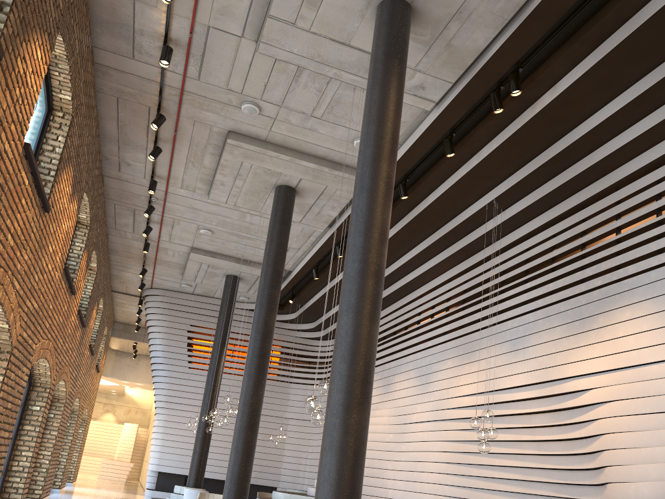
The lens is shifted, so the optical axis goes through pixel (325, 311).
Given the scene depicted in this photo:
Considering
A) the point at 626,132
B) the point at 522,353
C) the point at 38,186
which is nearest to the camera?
the point at 38,186

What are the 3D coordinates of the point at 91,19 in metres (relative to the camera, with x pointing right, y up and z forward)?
(-2.81, 3.50, 6.87)

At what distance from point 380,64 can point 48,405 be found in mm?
8344

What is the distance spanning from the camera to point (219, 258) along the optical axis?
45.3 ft

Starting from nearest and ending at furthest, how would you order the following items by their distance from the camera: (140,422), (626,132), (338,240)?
(626,132), (338,240), (140,422)

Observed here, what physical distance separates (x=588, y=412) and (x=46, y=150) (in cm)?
729

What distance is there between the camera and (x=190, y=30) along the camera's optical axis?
6798 millimetres

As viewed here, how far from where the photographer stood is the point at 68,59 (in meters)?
6.33

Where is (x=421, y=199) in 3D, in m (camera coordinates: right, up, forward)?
(1.60, 1.89, 9.62)

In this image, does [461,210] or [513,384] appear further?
[461,210]

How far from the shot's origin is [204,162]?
9.76 m

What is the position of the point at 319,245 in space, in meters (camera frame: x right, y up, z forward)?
(-0.13, 1.39, 12.15)

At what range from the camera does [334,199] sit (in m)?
10.1

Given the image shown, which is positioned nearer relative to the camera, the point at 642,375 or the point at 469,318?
the point at 642,375

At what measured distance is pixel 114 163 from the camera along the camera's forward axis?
10.2 metres

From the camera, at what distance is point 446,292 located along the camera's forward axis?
1120 centimetres

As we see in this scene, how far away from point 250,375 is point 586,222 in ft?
17.4

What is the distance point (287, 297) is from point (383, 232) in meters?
11.1

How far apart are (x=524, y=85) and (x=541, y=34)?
883mm

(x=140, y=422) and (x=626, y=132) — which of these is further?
(x=140, y=422)

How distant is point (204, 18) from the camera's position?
6.62 metres

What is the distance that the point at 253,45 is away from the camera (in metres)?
6.93

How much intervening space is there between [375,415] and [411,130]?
21.7ft
